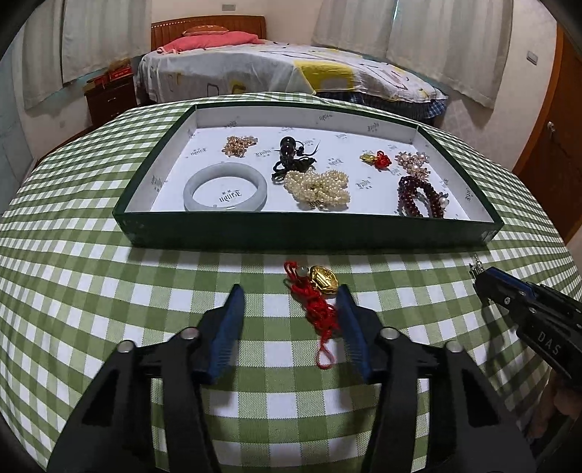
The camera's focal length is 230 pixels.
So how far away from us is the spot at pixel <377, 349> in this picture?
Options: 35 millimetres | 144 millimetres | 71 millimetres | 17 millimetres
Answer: 71 millimetres
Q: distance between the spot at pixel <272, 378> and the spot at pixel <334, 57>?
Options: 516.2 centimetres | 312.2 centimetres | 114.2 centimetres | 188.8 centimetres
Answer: 114.2 centimetres
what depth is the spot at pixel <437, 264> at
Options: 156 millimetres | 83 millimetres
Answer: 156 millimetres
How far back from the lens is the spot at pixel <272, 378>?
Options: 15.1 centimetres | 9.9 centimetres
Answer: 9.9 centimetres
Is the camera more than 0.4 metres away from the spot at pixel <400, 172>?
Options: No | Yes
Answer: No
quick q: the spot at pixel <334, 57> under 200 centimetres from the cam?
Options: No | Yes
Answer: Yes
